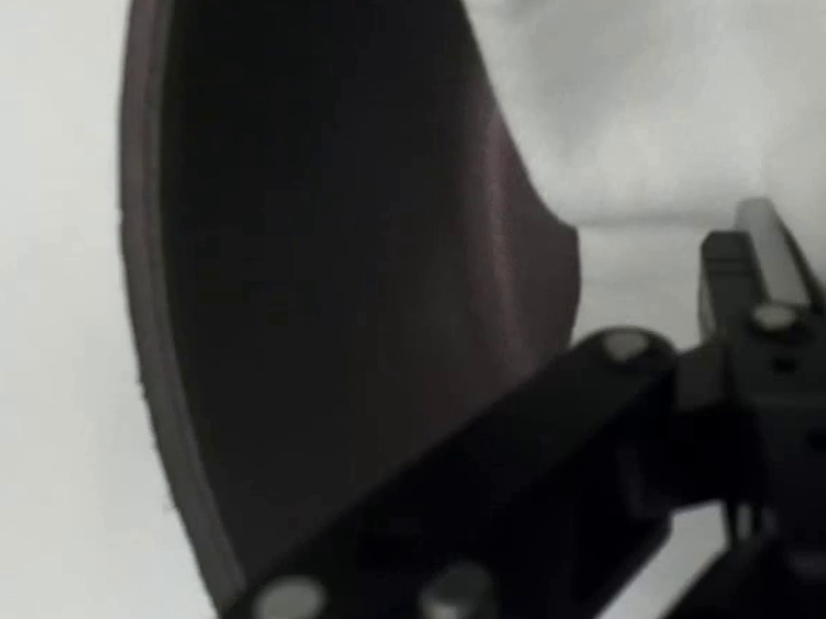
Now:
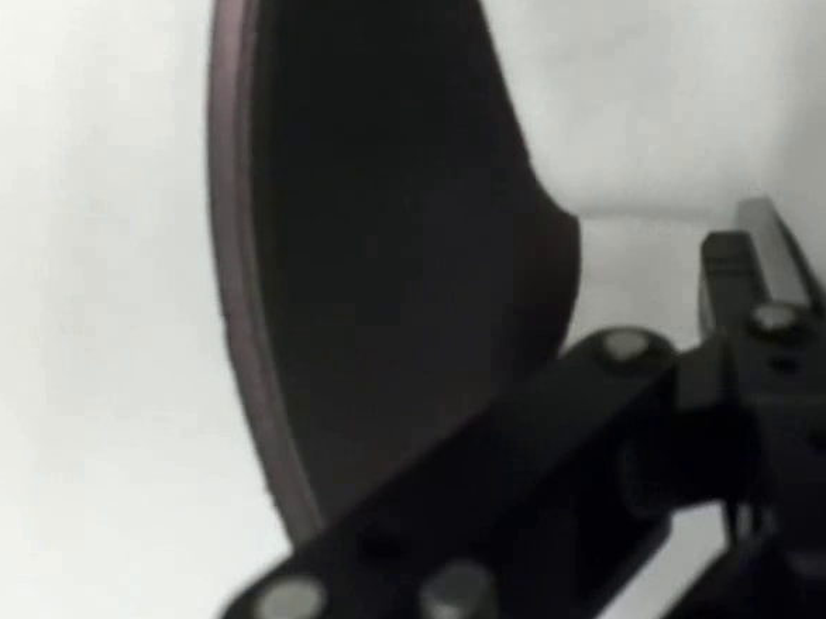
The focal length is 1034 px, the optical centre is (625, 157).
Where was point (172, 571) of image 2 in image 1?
[78, 472]
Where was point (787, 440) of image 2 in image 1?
on the gripper
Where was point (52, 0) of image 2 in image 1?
out of view
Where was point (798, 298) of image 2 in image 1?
on the gripper
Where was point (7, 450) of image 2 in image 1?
out of view
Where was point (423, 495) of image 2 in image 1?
on the gripper
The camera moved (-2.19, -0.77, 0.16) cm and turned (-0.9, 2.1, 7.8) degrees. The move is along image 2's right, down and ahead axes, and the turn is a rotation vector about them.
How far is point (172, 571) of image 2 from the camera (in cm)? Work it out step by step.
In image 1: (78, 472)
Lens distortion: small
Without the rotation = (78, 472) rotated by (0.9, -2.1, -7.8) degrees = (80, 535)
Disparity in x = 80 − 172 = -92 px
Pixels from centre = 80 − 625 = -545 px
Depth = (focal length × move right − pixels from centre × move ahead) ÷ disparity = (1034 × (-2.19) − (-545) × 0.16) ÷ (-92) = (-2264.46 − (-87.2)) ÷ (-92) = -2177.26 ÷ (-92) = 23.7 cm
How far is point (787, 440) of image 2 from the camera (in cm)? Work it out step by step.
In image 1: it moves with the camera, so can't triangulate
Depth by eye ≈ 9.9 cm
